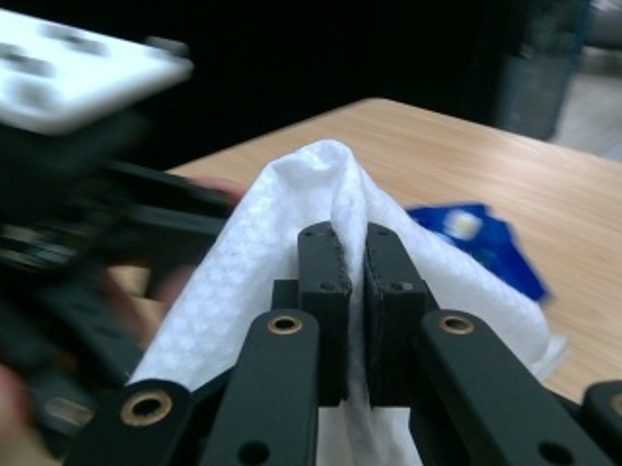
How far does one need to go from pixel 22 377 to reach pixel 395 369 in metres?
0.094

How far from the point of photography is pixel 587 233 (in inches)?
13.72

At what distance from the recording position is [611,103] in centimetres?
230.0

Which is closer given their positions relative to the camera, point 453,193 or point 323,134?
point 453,193

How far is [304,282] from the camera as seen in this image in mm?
79

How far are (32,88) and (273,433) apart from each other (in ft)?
0.297

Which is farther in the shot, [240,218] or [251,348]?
[240,218]

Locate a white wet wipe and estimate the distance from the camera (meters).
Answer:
[288, 243], 0.111 meters

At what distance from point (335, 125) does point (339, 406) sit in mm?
525

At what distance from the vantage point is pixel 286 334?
6.6cm

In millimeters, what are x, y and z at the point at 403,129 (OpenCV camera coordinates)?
(121, -136, 553)

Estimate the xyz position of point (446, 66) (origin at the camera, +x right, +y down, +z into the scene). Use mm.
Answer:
(421, -518, 1313)

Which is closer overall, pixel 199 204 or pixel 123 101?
pixel 123 101

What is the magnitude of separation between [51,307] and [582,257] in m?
0.350

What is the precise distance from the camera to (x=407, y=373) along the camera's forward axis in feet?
0.252

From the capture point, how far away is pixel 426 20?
1.277 metres

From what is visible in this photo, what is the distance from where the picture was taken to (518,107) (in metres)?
1.537

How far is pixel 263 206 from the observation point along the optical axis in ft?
0.389
